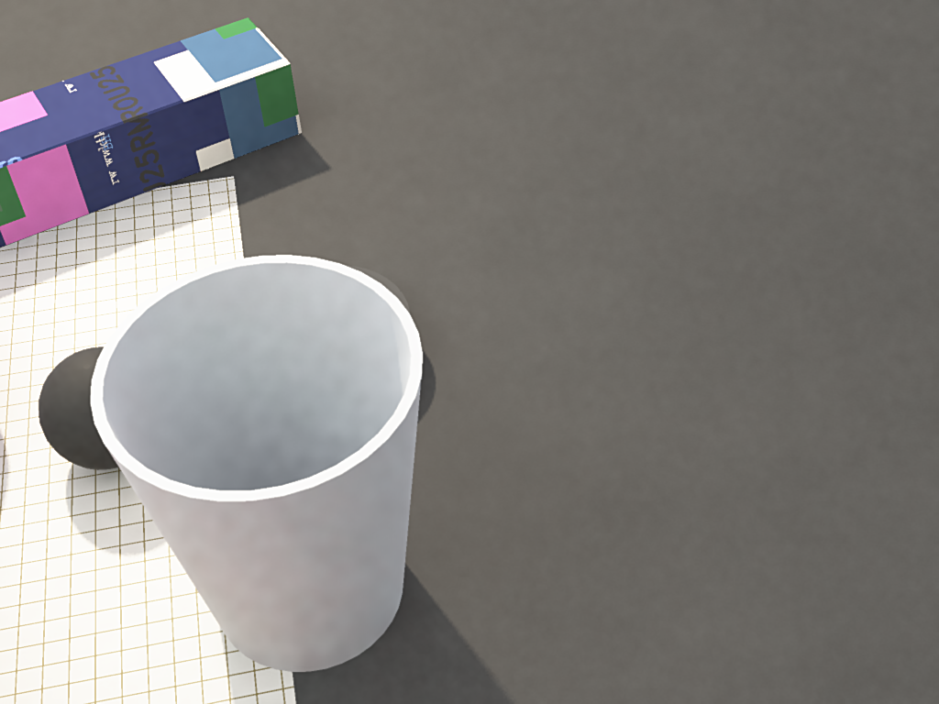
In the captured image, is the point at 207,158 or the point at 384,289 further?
the point at 207,158

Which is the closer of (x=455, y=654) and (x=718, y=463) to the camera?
(x=455, y=654)

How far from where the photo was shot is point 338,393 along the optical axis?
38.9cm

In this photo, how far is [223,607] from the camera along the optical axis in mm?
363

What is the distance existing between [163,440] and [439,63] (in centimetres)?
30.4

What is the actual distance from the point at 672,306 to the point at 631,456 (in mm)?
77

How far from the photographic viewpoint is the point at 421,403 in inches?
18.25

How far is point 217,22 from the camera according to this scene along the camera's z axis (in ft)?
2.11

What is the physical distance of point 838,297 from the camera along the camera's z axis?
1.619ft

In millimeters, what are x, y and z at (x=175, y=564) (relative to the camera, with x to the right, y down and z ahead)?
(-98, 70, 419)

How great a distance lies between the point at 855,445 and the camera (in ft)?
1.46

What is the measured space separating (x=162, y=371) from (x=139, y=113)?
202 mm

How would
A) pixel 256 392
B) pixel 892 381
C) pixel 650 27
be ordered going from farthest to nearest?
pixel 650 27
pixel 892 381
pixel 256 392

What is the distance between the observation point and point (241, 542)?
32.1cm

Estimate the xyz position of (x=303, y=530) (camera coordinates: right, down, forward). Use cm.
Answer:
(-4.2, 4.5, 32.0)

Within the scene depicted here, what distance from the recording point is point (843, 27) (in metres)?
0.62

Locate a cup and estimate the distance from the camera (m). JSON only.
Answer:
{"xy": [271, 417], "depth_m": 0.398}

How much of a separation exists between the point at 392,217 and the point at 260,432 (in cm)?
16.2
